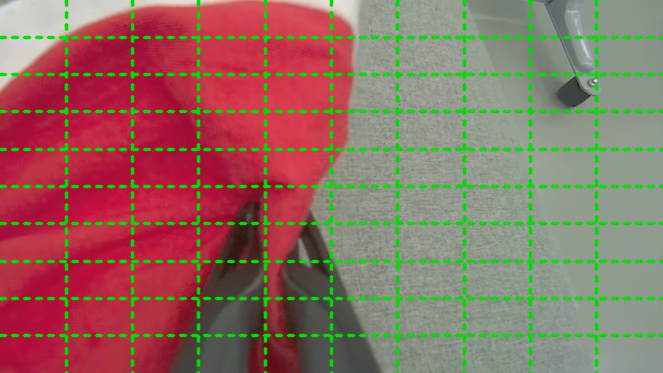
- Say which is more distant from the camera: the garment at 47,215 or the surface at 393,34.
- the surface at 393,34
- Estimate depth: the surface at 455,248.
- 207 mm
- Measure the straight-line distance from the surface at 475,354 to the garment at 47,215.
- 174 mm
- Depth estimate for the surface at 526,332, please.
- 204 mm
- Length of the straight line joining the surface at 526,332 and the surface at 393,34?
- 161 mm
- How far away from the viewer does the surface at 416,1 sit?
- 266 mm
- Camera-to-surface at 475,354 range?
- 191 mm
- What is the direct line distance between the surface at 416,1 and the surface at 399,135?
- 100 mm
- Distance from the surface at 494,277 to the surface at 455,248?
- 22 mm
